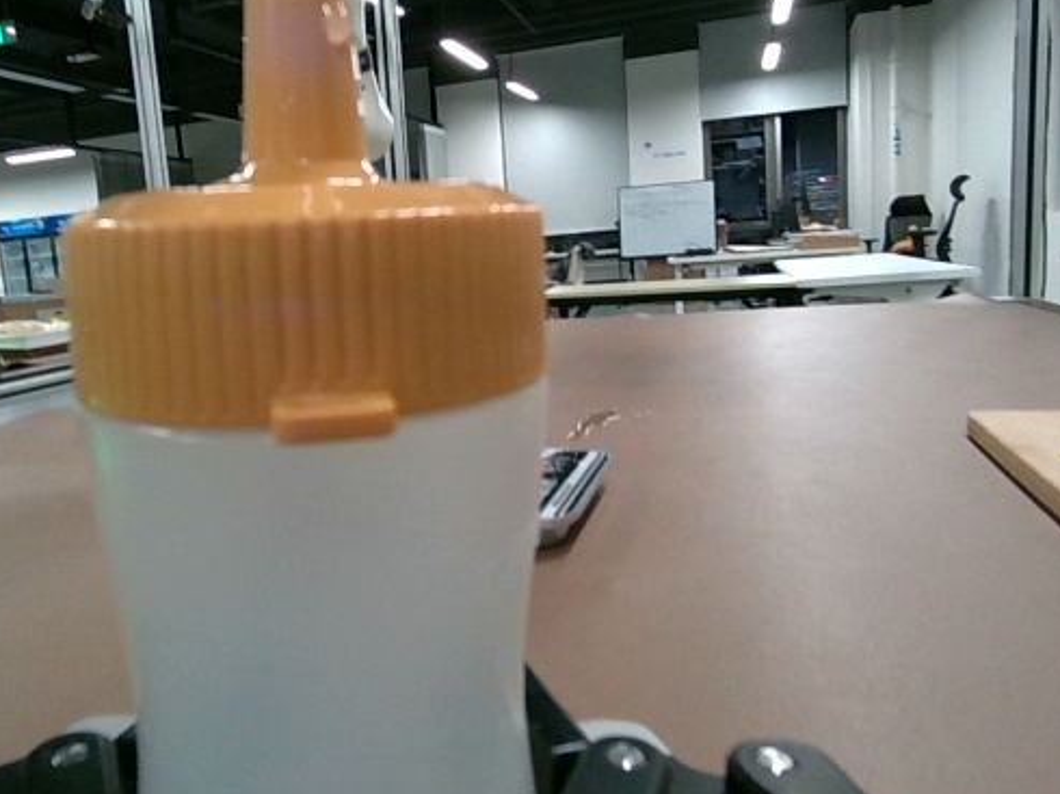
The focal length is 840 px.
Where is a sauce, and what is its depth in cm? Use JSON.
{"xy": [312, 561], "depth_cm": 7.9}
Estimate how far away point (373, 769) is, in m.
0.084
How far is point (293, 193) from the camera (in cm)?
7.7
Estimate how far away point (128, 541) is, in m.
0.083
